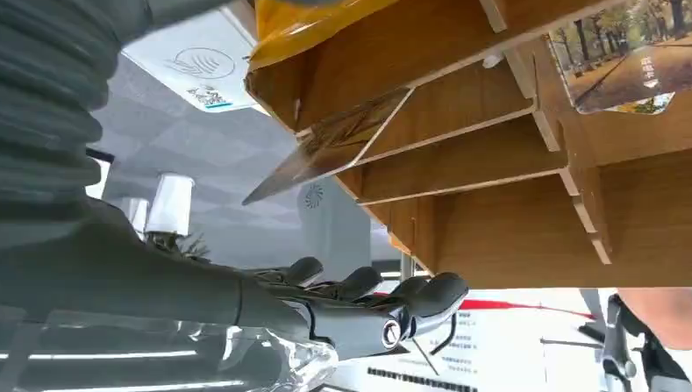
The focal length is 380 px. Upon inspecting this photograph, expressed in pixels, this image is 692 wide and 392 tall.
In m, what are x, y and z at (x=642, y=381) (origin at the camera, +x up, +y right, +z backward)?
(-0.795, 1.272, -1.582)

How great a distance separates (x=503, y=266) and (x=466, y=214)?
1.53 inches

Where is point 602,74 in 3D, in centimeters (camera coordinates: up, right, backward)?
(4.7, 9.9, -14.4)

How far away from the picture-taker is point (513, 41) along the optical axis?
0.103 m

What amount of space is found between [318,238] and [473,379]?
4.831m

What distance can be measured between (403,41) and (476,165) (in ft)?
0.184

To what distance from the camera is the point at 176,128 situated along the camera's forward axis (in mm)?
2092

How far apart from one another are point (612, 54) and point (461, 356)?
19.172 ft

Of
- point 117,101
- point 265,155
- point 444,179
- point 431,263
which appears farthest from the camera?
point 265,155

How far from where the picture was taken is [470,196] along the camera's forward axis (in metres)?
0.228

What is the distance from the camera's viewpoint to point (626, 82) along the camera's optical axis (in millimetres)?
143

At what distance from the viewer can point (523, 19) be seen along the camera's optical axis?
0.102 meters

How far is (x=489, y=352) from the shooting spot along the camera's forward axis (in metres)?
5.050

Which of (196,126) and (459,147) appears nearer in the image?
(459,147)

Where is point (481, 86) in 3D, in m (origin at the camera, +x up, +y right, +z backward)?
(0.039, 0.048, -0.133)

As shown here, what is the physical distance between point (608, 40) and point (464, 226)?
0.120 metres

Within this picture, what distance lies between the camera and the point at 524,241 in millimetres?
197

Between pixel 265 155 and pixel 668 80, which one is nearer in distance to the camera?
pixel 668 80

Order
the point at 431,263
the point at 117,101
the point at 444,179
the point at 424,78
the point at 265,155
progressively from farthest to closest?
the point at 265,155, the point at 117,101, the point at 431,263, the point at 444,179, the point at 424,78

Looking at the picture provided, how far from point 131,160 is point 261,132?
1117 mm

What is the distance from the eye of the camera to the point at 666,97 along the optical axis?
5.72 inches

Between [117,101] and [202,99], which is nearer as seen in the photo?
[202,99]

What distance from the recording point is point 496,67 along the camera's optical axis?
0.426 feet
